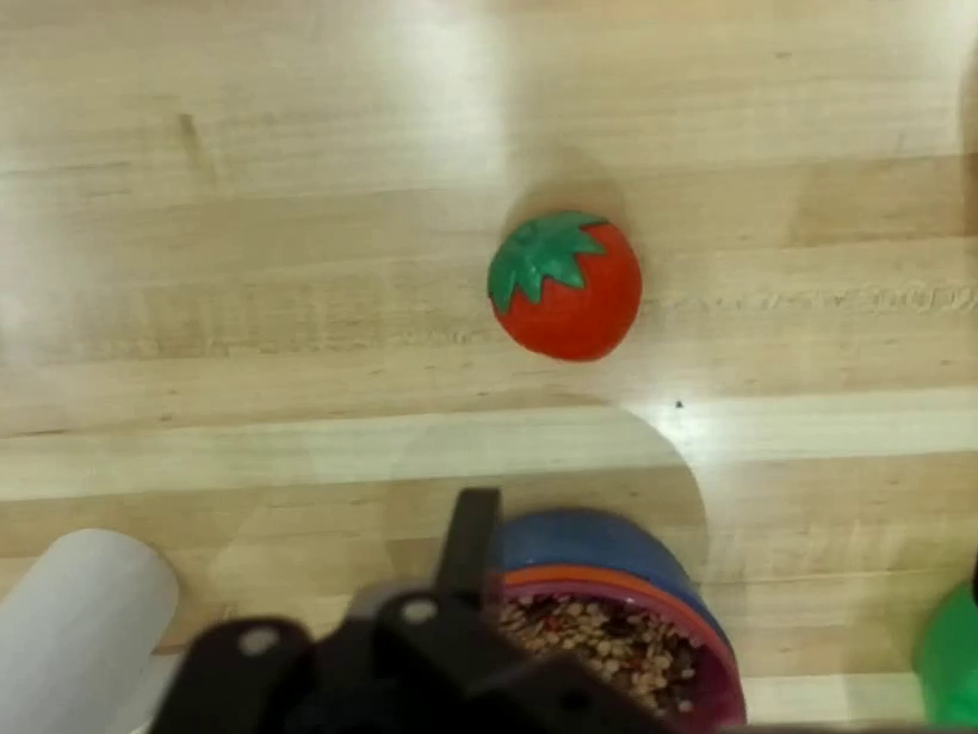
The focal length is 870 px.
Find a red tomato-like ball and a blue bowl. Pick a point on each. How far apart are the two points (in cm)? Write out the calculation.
Red tomato-like ball: pixel (583, 296), depth ~ 23.7 cm
Blue bowl: pixel (583, 538), depth ~ 29.6 cm
Difference across the image ~ 7.3 cm
Depth difference = 29.6 - 23.7 = 5.9 cm
Distance = sqrt(difference across the image**2 + depth difference**2) = sqrt(7.3**2 + 5.9**2) = 9.4 cm
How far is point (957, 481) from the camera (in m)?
0.317
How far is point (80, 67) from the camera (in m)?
0.254
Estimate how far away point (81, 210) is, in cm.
27.3
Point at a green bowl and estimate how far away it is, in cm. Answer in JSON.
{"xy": [965, 657], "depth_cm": 31.6}
